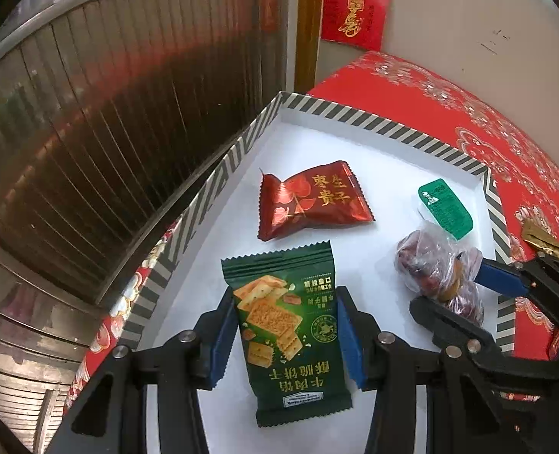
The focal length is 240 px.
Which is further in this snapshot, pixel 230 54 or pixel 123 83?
pixel 230 54

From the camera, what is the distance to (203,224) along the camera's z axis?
5.71 inches

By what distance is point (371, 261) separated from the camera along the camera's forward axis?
14.7 centimetres

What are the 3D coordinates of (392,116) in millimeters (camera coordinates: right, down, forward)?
(143, -143, 252)

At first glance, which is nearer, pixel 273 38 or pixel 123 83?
pixel 123 83

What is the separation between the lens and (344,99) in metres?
0.266

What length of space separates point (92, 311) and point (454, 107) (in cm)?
76.0

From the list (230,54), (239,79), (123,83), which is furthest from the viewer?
(239,79)

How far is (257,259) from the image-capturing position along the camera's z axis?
10.5cm

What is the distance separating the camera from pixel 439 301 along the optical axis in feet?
0.322

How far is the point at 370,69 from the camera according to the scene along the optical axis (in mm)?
350

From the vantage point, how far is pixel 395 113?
10.11 inches

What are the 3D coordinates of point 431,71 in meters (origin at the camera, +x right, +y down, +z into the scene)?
(0.391, -0.412, 0.417)

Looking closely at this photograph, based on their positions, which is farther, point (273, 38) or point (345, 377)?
point (273, 38)

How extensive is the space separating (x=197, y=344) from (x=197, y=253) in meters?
0.082

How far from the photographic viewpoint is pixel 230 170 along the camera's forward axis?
0.513 ft

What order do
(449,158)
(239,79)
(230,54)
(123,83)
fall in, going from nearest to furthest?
(449,158)
(123,83)
(230,54)
(239,79)

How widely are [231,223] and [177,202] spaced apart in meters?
0.338

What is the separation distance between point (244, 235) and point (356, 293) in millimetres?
82

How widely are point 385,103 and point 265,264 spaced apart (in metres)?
0.293

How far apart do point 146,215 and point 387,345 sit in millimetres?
431

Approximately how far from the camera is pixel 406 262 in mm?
103

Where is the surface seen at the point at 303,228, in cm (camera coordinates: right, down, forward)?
(1.6, 0.1, 15.8)
